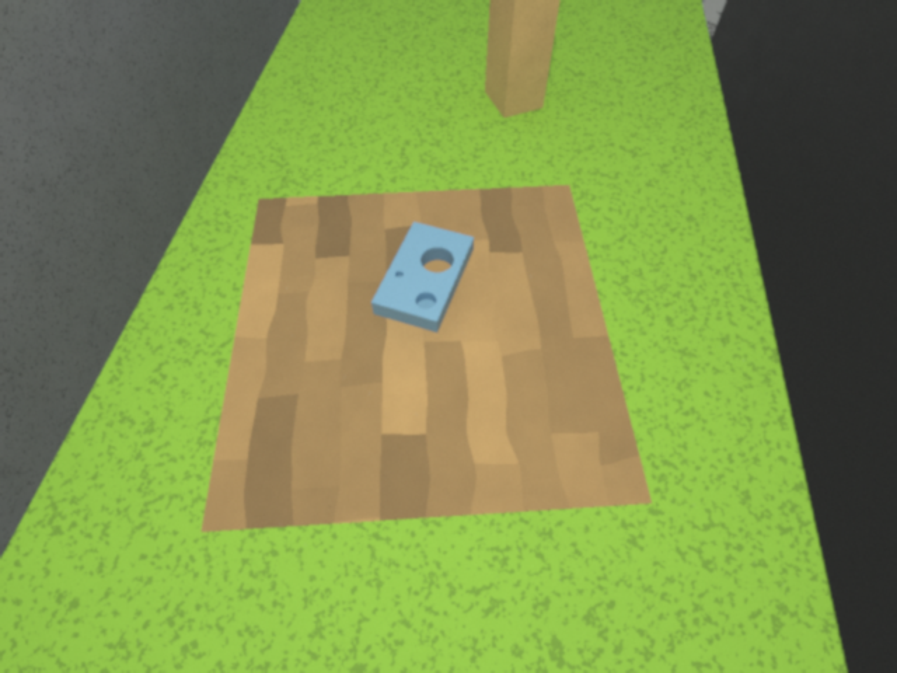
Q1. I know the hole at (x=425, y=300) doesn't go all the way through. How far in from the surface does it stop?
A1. Around 0.4 inches.

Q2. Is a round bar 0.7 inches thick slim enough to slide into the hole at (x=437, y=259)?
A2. Yes.

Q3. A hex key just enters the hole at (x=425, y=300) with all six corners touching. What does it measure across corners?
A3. Around 0.7 inches.

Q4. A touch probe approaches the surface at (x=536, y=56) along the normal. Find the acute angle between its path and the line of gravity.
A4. Around 90°.

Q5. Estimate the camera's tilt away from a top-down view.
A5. Around 33°.

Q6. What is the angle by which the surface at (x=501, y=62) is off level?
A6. Around 90°.

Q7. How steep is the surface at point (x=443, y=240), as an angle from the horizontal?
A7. Around 1°.

